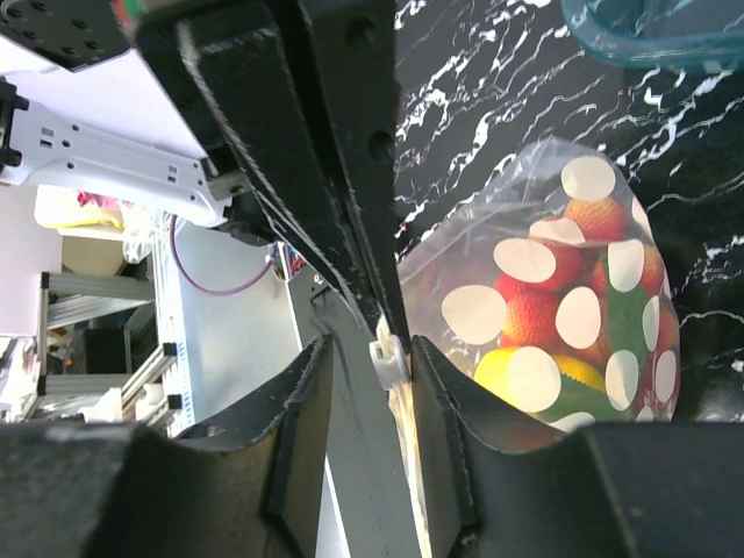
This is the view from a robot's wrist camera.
> Can u tell how long the white zip slider at (391,360) is
[a] 0.5 inches
[b] 0.9 inches
[c] 0.2 inches
[d] 1.9 inches
[b] 0.9 inches
> Do you know how wide the white zip slider at (391,360) is in inches?
0.4 inches
> So how far away from us is the bag at (571,279) in this picture?
[a] 4.2 inches
[b] 8.4 inches
[c] 2.1 inches
[b] 8.4 inches
> What's the spatial distance between the bag at (571,279) and the white zip slider at (391,360)?
[a] 2.1 inches
[b] 4.2 inches
[c] 8.3 inches
[b] 4.2 inches
> what depth is the white zip slider at (391,360) at
[a] 21.4 inches
[b] 39.3 inches
[c] 11.7 inches
[d] 6.4 inches
[d] 6.4 inches
